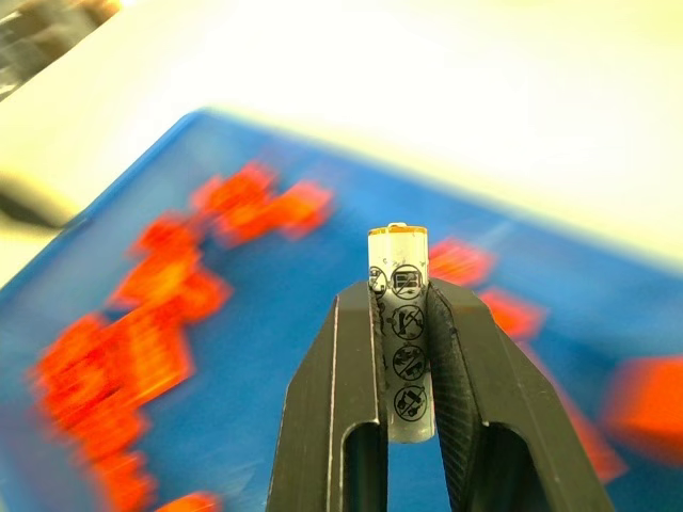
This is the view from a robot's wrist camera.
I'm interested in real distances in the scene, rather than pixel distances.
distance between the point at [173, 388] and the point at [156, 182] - 17.8cm.
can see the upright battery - Yep.
